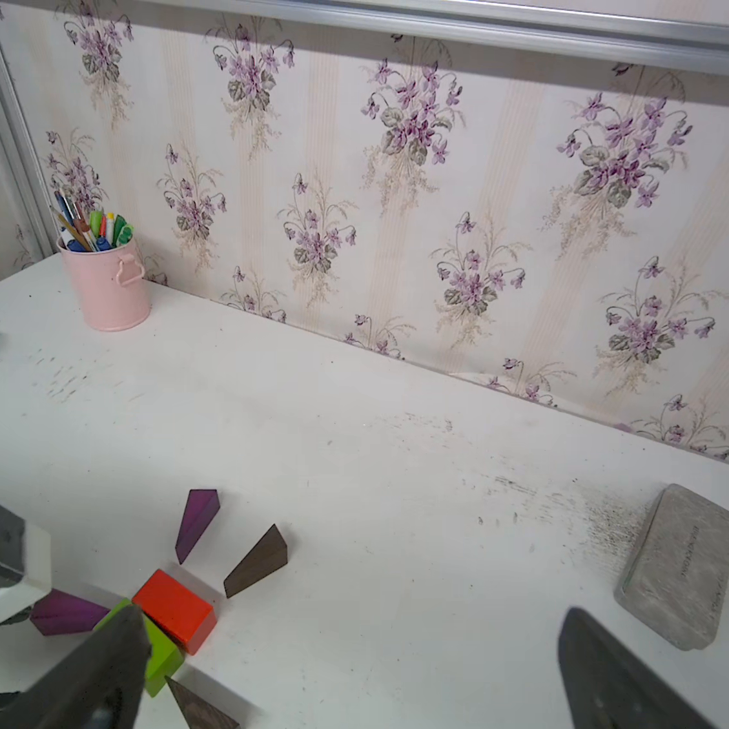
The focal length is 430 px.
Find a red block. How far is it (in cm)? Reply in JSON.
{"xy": [181, 615], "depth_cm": 34.3}
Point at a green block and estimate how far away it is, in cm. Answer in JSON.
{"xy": [164, 663], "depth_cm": 32.1}
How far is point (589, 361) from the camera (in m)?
0.611
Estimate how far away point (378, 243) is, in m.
0.619
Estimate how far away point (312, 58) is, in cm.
51.9
